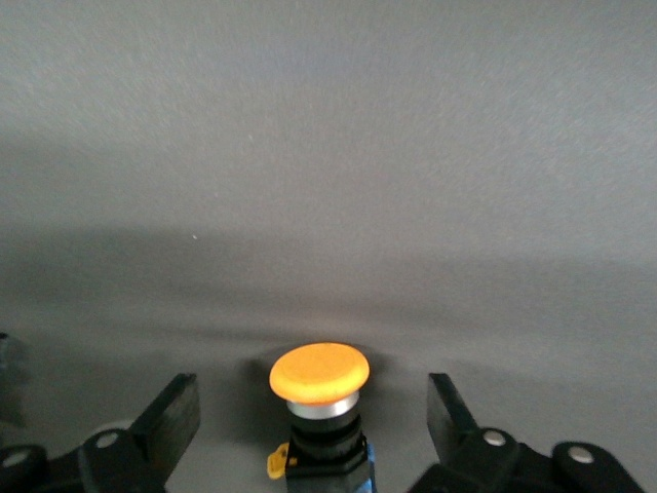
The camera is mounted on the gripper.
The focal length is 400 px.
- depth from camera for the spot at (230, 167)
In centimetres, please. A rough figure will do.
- 17 cm
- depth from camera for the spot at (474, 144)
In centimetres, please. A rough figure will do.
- 16 cm
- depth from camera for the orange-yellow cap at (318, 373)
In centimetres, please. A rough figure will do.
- 15 cm
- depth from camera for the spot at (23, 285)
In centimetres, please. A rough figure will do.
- 17 cm
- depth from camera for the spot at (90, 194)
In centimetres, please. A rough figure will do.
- 17 cm
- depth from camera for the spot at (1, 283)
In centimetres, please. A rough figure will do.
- 17 cm
